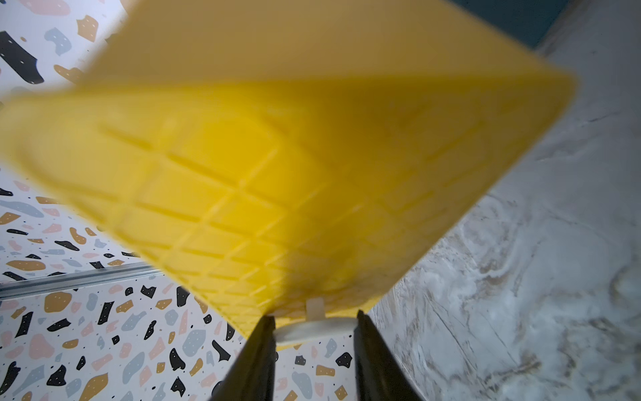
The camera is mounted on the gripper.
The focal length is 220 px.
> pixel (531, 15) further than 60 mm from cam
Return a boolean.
true
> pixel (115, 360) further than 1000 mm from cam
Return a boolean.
false
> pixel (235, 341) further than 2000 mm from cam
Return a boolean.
false
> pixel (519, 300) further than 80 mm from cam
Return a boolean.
true
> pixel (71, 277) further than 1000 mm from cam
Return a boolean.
false
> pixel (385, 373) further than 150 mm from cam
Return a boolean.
false
